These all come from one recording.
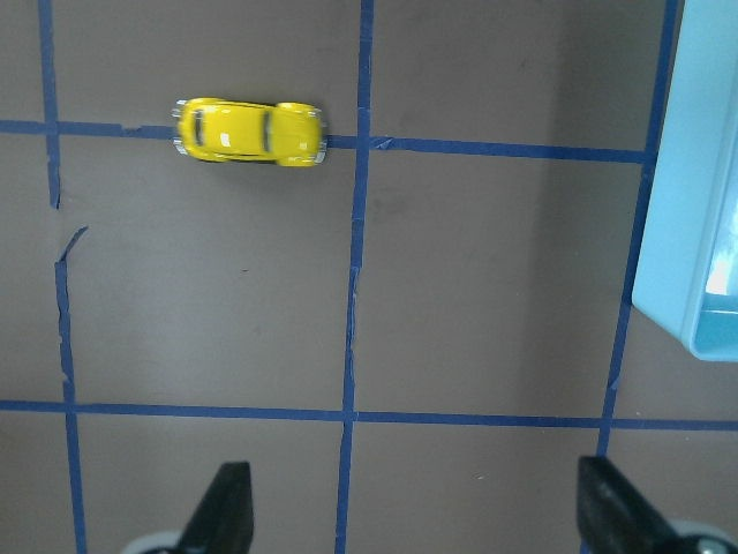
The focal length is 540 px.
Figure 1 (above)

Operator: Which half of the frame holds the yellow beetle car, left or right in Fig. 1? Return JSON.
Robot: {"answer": "left"}
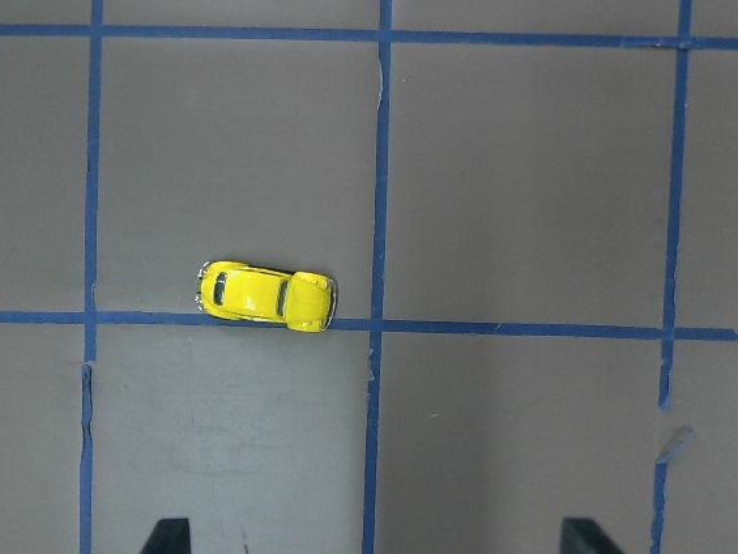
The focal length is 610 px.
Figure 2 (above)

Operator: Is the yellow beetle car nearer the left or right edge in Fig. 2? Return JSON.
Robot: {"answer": "left"}
